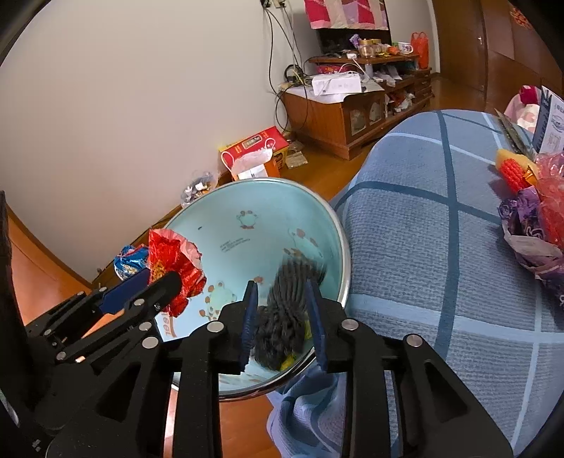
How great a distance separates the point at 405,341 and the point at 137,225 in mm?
1377

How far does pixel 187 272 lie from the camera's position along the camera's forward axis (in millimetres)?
156

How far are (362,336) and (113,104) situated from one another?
1227 millimetres

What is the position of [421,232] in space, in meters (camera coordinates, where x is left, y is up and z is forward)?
(-0.104, -0.001, 0.135)

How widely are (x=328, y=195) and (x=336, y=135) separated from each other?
0.36 meters

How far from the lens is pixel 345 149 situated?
3.680 ft

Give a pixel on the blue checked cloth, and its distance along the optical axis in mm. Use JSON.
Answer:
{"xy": [440, 247], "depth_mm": 123}

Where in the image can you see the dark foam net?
[285, 310]

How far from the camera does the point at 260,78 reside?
3.447 feet

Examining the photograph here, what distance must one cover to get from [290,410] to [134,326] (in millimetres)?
218

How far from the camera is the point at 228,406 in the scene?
1.799 ft

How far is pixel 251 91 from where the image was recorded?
1.07 meters

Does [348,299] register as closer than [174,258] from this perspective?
Yes

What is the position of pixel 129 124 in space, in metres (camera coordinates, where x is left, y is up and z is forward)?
(0.747, 0.534, 0.799)

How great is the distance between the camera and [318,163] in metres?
1.21

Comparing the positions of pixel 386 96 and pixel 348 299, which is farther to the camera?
pixel 386 96

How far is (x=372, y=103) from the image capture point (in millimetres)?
1019

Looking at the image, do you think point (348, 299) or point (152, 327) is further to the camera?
point (348, 299)

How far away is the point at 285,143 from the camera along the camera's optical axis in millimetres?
1066
